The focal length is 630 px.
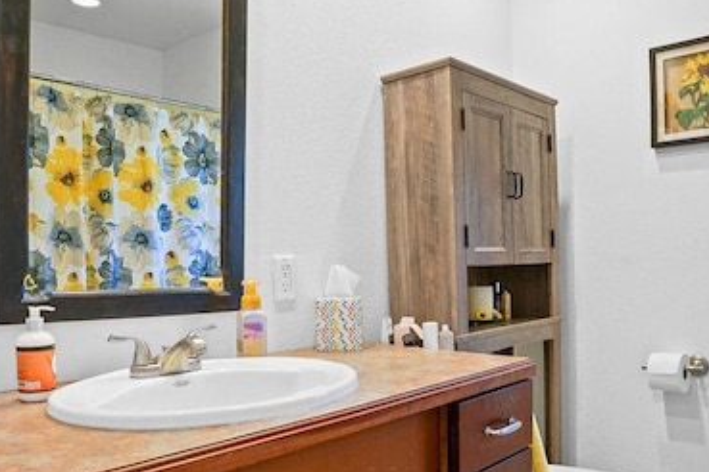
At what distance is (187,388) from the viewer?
4.18ft

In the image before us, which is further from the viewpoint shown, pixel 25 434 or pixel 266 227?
pixel 266 227

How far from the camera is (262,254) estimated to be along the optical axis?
1671 millimetres

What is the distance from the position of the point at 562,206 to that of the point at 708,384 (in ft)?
2.68

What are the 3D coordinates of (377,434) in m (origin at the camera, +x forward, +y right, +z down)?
(1.12, 0.04, 0.35)

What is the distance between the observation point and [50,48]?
1301 millimetres

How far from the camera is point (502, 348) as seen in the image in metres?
2.07

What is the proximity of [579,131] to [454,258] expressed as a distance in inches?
37.1

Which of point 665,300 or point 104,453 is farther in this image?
point 665,300

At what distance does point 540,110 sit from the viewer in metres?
2.28

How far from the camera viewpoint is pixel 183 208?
4.95ft

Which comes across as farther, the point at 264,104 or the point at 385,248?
the point at 385,248

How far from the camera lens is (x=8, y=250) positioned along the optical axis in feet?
3.99

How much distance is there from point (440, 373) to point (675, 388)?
119cm

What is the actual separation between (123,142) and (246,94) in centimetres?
37

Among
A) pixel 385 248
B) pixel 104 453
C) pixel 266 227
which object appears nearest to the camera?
pixel 104 453

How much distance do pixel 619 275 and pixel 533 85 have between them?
2.75ft

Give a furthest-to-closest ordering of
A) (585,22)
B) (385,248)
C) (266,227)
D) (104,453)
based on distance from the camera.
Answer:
(585,22), (385,248), (266,227), (104,453)

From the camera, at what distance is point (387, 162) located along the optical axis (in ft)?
6.64

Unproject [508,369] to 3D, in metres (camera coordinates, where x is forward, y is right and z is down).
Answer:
(1.42, 0.35, 0.30)

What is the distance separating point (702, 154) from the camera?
7.00 ft

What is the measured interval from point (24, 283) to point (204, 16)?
761mm

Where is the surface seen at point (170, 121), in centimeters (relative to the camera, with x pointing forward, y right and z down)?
(150, -43, -27)
